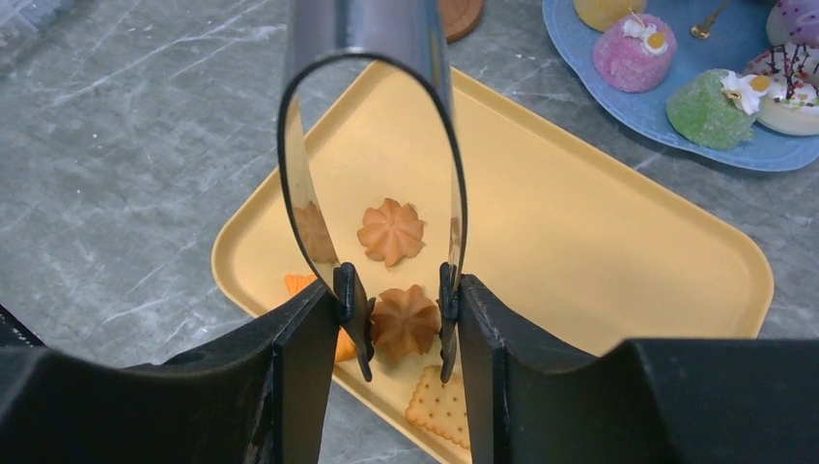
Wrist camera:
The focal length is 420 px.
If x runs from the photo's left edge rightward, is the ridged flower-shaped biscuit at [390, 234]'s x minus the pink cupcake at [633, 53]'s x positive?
no
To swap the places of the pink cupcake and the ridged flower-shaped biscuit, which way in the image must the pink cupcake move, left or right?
left
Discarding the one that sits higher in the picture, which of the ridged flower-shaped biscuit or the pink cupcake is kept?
the ridged flower-shaped biscuit
